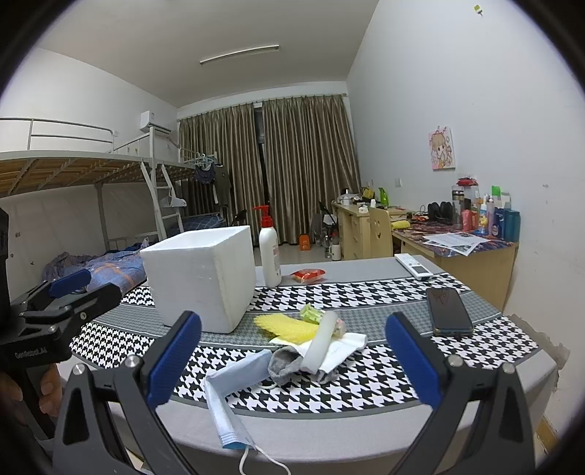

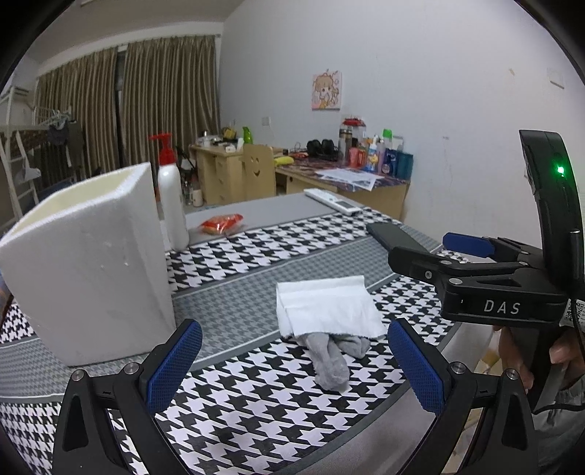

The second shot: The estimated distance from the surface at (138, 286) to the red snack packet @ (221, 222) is 269 mm.
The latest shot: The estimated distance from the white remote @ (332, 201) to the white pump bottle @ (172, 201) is 378 mm.
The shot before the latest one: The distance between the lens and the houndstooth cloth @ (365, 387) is 224 mm.
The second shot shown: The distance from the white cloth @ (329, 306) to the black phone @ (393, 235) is 256 mm.
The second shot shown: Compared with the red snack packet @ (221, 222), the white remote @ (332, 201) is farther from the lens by 143 mm.
